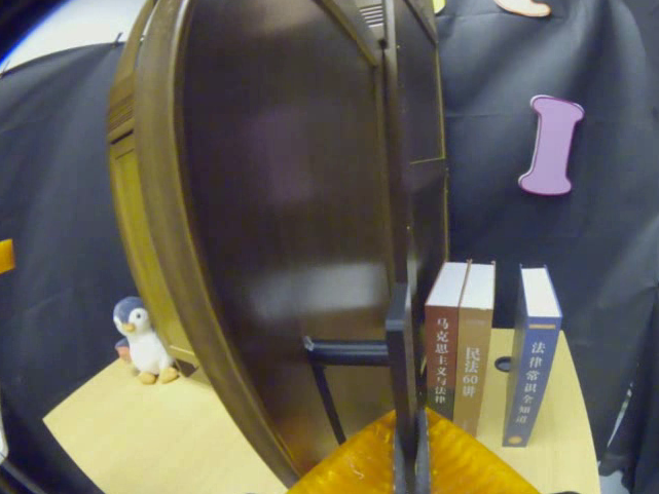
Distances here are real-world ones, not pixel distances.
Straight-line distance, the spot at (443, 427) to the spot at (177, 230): 130 millimetres.
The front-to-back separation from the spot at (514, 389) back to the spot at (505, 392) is 148 millimetres.
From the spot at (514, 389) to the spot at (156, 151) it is 460 millimetres.
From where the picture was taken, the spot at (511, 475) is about 65 millimetres away.
